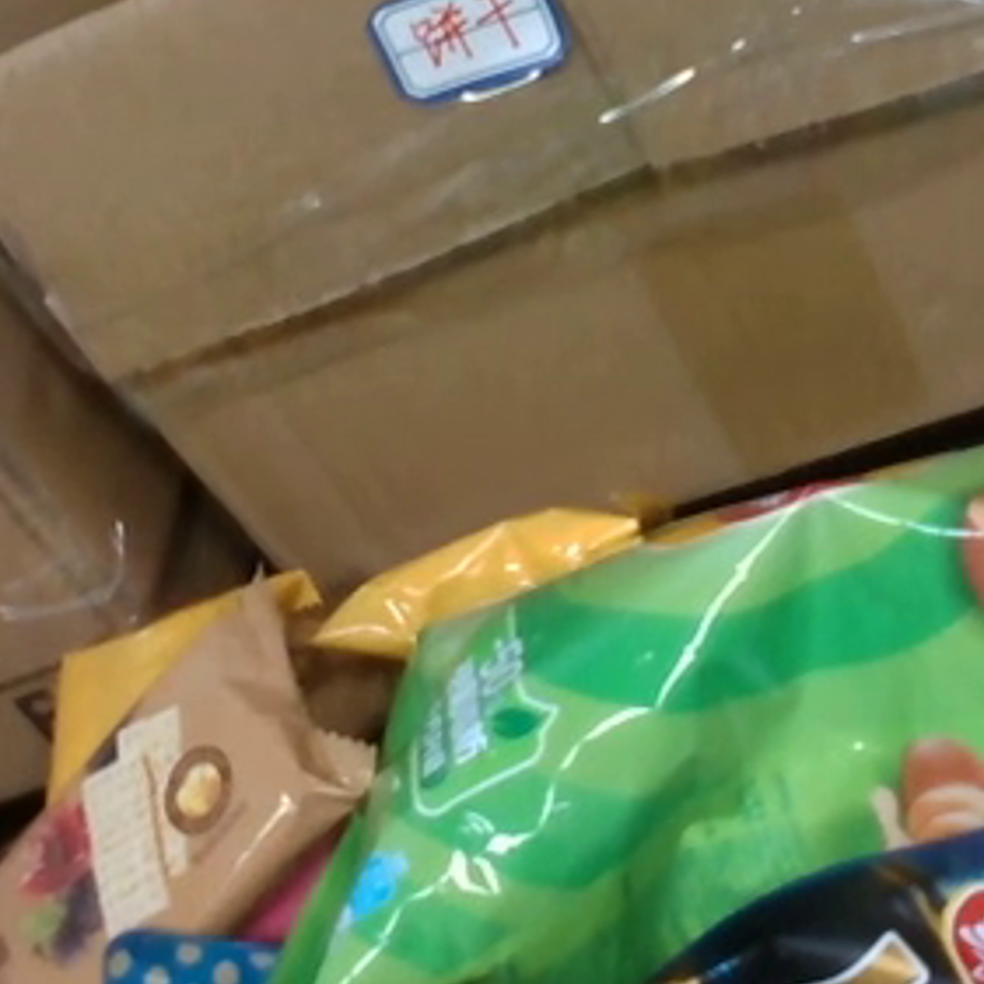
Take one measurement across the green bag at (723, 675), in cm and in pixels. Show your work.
Physical span ≈ 6.7 cm
Endpoints: (667, 529), (802, 878)
Span in pixels = √((802 − 667)² + (878 − 529)²) = 374 px
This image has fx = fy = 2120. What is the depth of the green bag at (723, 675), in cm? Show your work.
Distance = focal length × physical span ÷ span in pixels = 2120 × 6.7 ÷ 374 = 38.0 cm
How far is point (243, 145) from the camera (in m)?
0.468
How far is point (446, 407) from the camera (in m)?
0.517
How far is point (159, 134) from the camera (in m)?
0.466
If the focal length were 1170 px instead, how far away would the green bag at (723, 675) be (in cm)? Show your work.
Distance = focal length × physical span ÷ span in pixels = 1170 × 6.7 ÷ 374 = 21.0 cm
